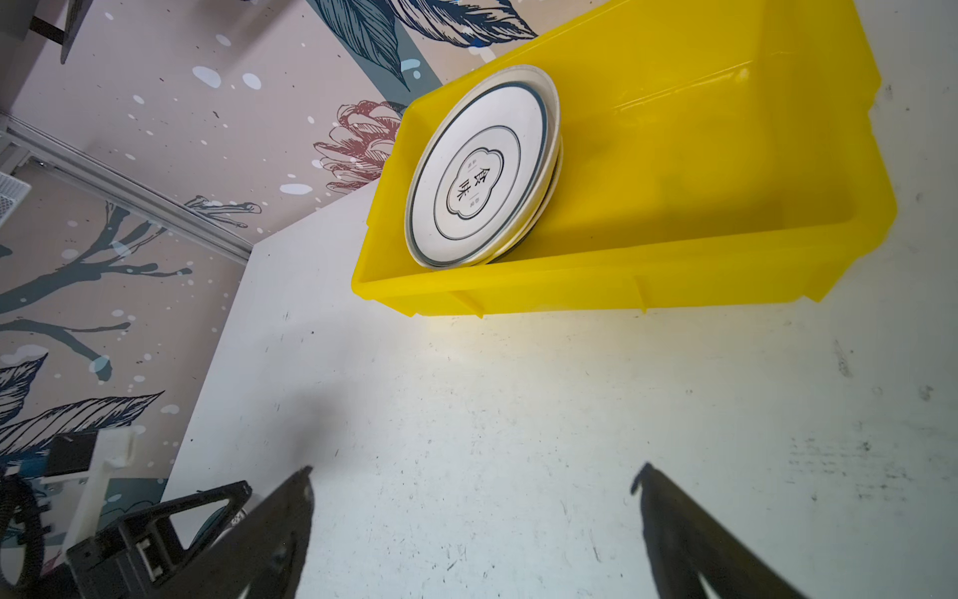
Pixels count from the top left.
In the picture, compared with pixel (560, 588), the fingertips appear higher.
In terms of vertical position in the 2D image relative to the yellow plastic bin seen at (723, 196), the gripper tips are further down.
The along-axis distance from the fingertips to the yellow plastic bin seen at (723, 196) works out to 8.3 in.
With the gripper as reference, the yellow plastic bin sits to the right.
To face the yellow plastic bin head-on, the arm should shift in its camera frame up.
